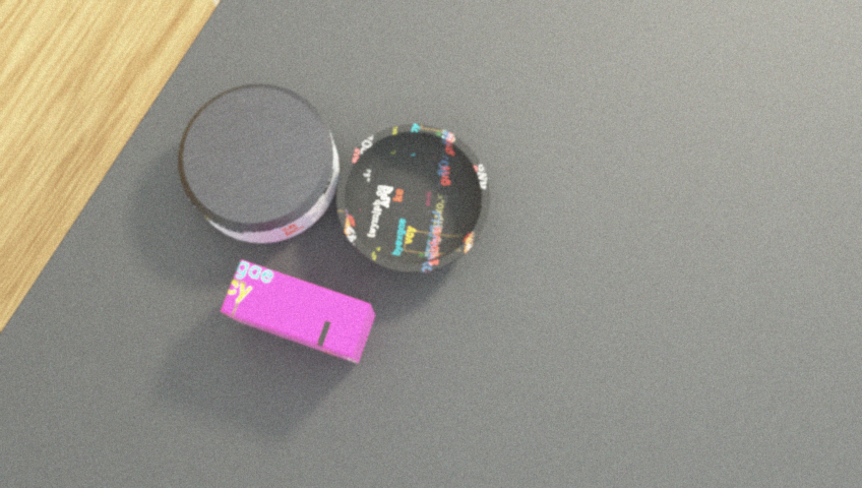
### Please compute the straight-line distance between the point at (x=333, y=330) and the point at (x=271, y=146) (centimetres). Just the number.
10.8

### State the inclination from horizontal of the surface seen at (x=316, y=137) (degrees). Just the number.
0

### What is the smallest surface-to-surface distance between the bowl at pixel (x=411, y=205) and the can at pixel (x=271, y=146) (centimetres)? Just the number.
0.4

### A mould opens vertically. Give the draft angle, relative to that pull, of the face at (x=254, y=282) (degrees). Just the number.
90

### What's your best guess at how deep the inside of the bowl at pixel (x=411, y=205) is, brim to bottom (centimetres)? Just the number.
2.1

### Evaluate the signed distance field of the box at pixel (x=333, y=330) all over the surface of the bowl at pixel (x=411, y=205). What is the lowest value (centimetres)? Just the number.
2.3

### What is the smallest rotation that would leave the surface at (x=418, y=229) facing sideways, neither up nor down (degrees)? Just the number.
90

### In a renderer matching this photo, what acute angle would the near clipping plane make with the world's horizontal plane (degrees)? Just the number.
13

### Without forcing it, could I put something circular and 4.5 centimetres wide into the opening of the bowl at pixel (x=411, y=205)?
Yes.

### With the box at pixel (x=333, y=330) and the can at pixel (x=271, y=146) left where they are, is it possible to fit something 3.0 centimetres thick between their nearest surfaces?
No.

